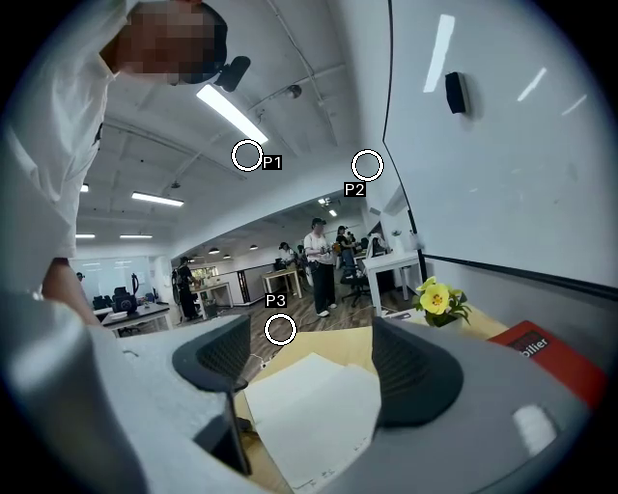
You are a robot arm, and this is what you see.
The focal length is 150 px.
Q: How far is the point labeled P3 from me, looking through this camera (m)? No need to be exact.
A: It's 2.1 meters away.
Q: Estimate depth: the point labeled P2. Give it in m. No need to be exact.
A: Approximately 2.5 meters.
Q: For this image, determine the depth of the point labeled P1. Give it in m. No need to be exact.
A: It's roughly 2.9 meters from the lens.
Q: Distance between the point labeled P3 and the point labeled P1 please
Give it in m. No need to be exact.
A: Around 3.6 meters, point to point.
